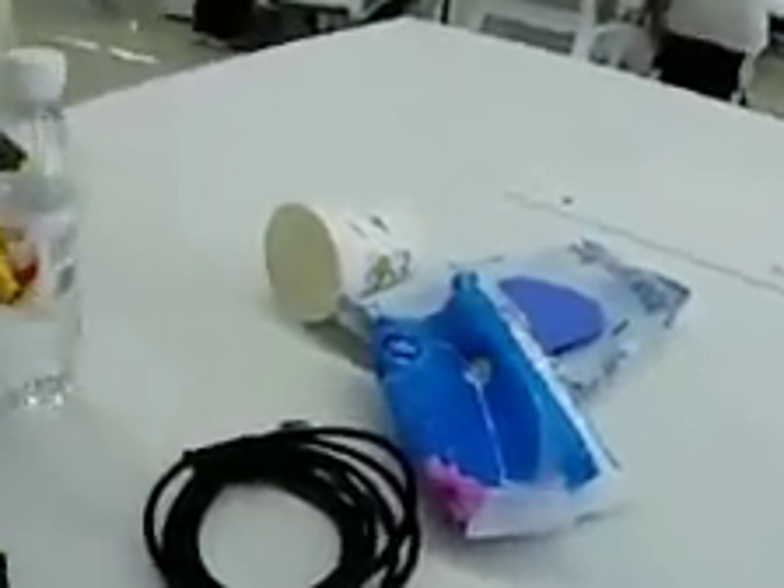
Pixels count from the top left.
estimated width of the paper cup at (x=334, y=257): 8.6 centimetres
